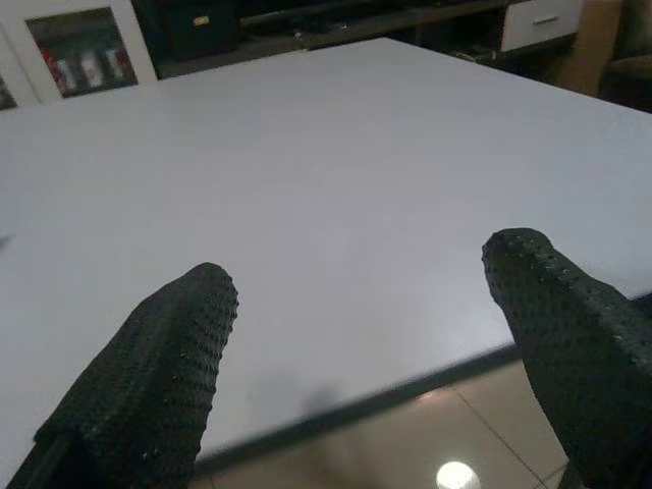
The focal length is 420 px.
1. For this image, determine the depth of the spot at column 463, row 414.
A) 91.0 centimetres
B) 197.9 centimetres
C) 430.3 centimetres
A)
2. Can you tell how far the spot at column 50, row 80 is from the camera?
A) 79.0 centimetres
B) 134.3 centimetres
B)
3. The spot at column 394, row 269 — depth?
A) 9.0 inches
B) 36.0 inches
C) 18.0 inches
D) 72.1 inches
A)
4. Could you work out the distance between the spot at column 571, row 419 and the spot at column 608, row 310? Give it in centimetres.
2.1 centimetres
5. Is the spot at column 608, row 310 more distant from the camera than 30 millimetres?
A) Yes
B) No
A)
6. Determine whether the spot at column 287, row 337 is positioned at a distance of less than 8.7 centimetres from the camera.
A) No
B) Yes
A)
